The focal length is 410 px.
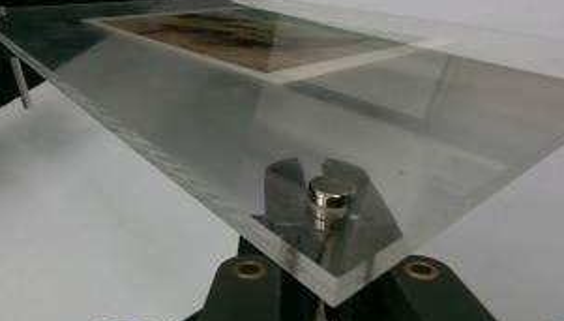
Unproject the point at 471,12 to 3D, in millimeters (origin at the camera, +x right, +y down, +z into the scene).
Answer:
(131, -102, 288)

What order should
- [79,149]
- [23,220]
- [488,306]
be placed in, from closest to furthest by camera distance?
[488,306]
[23,220]
[79,149]

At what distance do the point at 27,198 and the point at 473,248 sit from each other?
25.6 cm

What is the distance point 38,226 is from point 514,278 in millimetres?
238

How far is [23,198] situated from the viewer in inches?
10.09

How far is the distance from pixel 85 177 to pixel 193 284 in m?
0.129

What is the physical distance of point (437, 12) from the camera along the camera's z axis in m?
0.301

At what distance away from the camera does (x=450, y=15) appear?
0.958 feet

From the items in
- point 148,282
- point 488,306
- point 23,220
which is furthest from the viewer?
point 23,220

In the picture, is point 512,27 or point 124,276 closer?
point 124,276

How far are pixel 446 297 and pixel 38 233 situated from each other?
0.757 ft

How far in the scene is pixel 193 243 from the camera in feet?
0.624

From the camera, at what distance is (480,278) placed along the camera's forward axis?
0.470 ft

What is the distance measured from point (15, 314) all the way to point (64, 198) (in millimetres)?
78

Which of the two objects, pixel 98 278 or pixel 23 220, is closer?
pixel 98 278

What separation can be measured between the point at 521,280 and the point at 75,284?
7.42 inches

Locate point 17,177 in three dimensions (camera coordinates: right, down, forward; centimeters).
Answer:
(-18.4, 1.2, 27.8)

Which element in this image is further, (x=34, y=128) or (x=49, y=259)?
(x=34, y=128)

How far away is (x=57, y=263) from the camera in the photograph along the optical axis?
0.203 metres

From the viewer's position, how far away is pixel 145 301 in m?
0.172

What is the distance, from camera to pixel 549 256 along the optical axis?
143mm

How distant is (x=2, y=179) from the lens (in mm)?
282

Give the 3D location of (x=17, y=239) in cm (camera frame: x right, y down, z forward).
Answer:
(-15.0, 4.5, 22.6)
